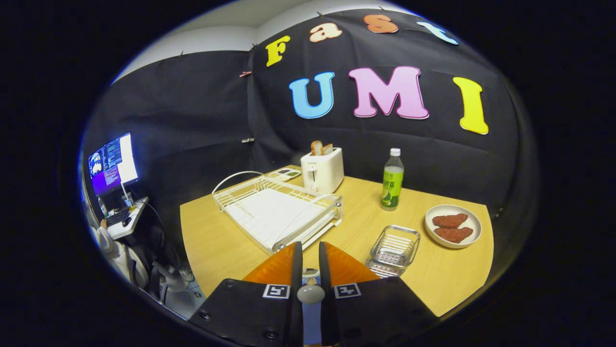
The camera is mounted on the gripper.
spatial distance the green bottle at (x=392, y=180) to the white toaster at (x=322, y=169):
9.1 in
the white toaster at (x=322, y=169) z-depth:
20.7 in
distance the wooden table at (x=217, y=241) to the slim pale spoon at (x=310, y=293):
17.7 in
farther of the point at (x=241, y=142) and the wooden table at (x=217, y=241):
The point at (x=241, y=142)
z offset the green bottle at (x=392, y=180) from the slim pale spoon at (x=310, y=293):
13.3 in
